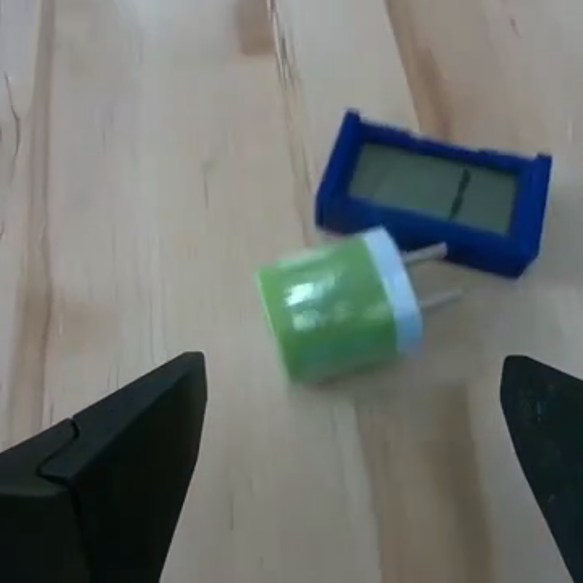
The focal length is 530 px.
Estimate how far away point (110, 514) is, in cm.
6.8
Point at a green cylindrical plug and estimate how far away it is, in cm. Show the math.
Location: (339, 305)
Edge pixels: (272, 330), (412, 285)
Apparent span = sqrt((412 - 272)^2 + (330 - 285)^2) = 147 px
Actual span: about 3.5 cm
Depth = focal length * actual span / apparent span = 530 * 3.5 / 147 = 12.6 cm
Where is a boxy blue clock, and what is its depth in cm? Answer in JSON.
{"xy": [433, 188], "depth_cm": 15.2}
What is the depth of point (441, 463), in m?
0.135
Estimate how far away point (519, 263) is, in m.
0.143
